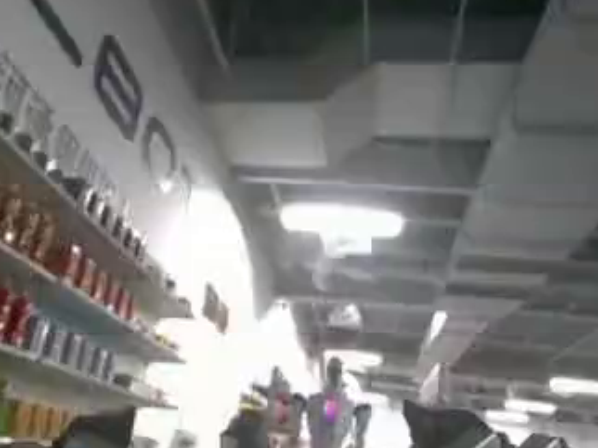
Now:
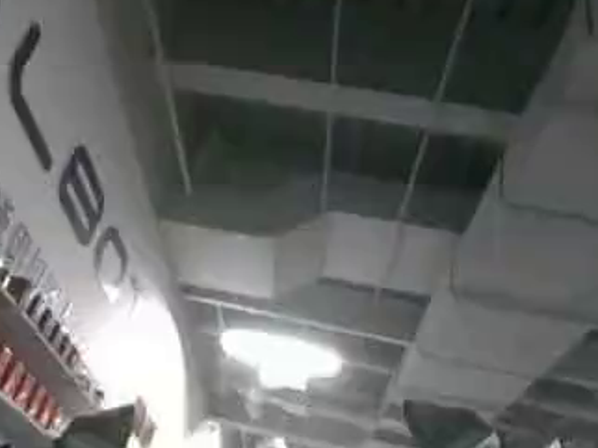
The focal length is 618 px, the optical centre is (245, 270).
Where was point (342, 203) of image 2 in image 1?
[387, 53]
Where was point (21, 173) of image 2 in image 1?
[53, 75]
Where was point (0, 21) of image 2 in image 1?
out of view
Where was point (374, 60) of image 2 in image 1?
out of view
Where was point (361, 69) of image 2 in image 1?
out of view
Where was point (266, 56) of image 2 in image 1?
out of view
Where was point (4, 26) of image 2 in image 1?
out of view
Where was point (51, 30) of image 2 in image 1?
out of view
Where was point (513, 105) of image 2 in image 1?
out of view
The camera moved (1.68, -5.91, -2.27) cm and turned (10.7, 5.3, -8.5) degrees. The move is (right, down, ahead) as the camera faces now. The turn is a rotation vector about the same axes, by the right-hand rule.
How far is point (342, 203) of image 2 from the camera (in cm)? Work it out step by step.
Match in image 1: (387, 53)
Lens distortion: small
With the camera's turn undone = (387, 53) rotated by (-10.7, -5.3, 8.5) degrees = (344, 196)
Disparity in y = 196 - 203 = -7 px, too small to triangulate
Depth: about 487.9 cm
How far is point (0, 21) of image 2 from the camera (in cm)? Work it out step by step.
Match in image 1: out of view, so can't triangulate
Depth: about 256.4 cm
